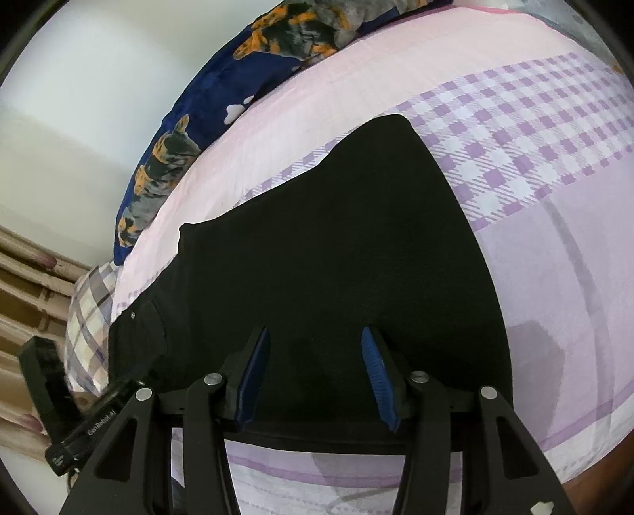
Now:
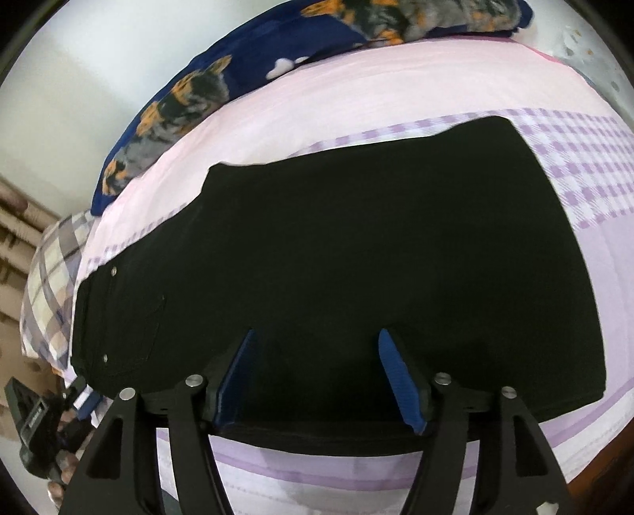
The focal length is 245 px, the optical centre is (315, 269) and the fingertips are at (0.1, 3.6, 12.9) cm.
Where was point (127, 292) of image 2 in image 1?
[145, 330]
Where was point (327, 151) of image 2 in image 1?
[256, 197]
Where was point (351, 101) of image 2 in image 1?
[281, 137]
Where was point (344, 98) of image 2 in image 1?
[277, 134]
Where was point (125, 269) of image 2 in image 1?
[140, 313]
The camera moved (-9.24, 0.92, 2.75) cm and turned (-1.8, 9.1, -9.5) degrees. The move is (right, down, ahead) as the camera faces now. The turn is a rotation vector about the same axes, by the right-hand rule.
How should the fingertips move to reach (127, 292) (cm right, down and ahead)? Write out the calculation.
In image 1: (145, 330)
Lens distortion: too large to triangulate
Estimated depth ≈ 21.9 cm
Right of the camera ≈ -21.7 cm
Down from the camera ≈ 2.8 cm
Offset = (right, down, depth) − fingertips = (-21.7, 2.8, 21.9) − (0.1, 3.6, 12.9) = (-21.8, -0.8, 9.0) cm
Between the fingers? no
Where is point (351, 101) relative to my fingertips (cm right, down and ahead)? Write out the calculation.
In image 1: (281, 137)
Lens distortion: too large to triangulate
Estimated depth ≈ 21.9 cm
Right of the camera ≈ 3.9 cm
Down from the camera ≈ -18.3 cm
Offset = (right, down, depth) − fingertips = (3.9, -18.3, 21.9) − (0.1, 3.6, 12.9) = (3.8, -21.9, 9.0) cm
Between the fingers? no
